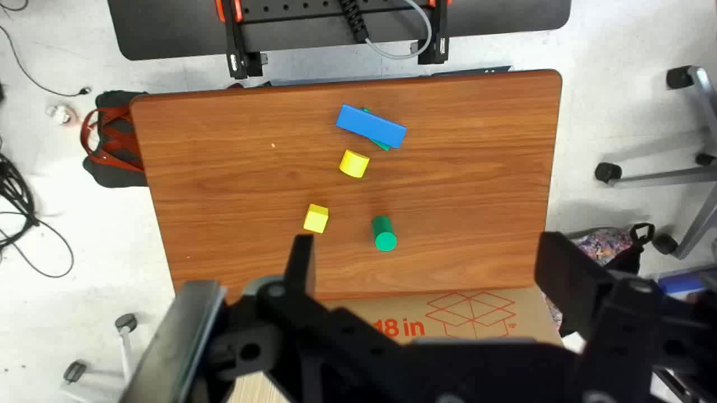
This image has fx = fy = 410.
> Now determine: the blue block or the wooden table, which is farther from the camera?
the wooden table
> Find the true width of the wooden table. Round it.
0.34m
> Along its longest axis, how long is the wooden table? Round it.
0.58m
